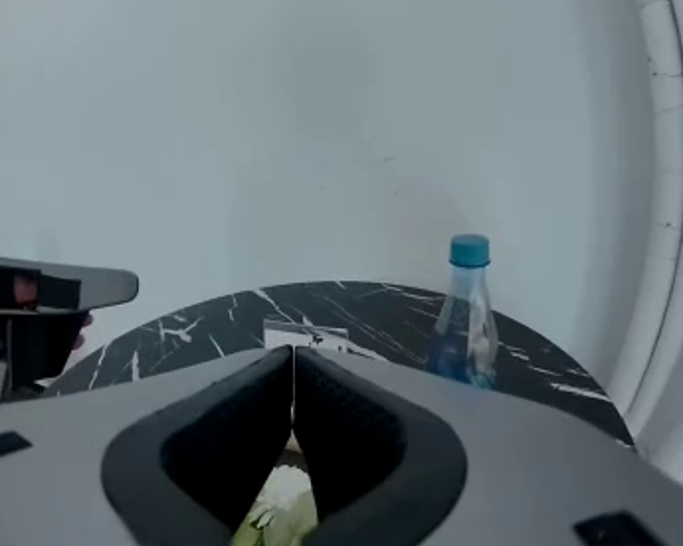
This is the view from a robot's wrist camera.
At which pixel can you see the bottle, and how far away, in millimeters? If it isn't there, say "None".
(466,317), 243 mm
What's the as-the-crow-flies distance from the point at (341,173) to the point at (305,62) (millimeters)?
The distance separating the point at (341,173) and the point at (305,62) is roughly 267 mm.
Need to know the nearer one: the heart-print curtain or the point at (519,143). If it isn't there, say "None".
None
